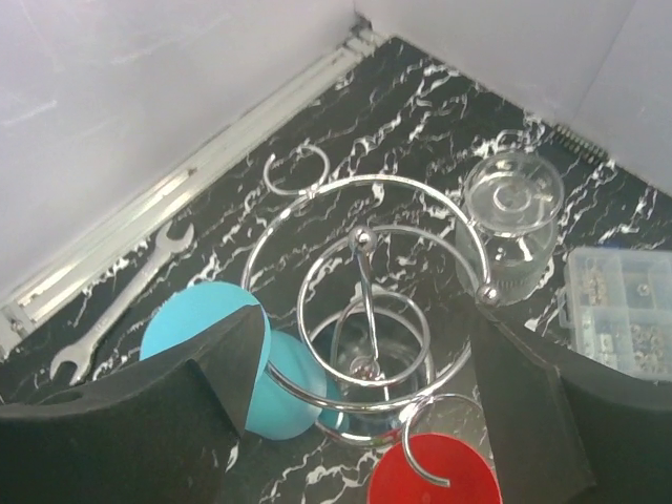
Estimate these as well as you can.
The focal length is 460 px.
What depth does the camera see pixel [431, 426] at?
Approximately 45.0 centimeters.
What distance is pixel [259, 72] from the camera at?
About 70.3 centimeters from the camera.
I want to know how far pixel [576, 319] is from the camera.
Close to 45.0 centimeters.
How far does the camera sit from pixel [111, 95]?
Looks like 56.3 centimeters.
Nearer to camera: pixel [237, 143], or pixel [615, 72]?
The closer one is pixel [615, 72].
Would pixel [398, 427] be more than 30 centimeters from the camera in this shot?
yep
How much is the distance from pixel [398, 427] to pixel [259, 72]?
About 54.4 centimeters apart.
How far from pixel [576, 319] is pixel [111, 95]?
Around 58.7 centimeters, point to point.
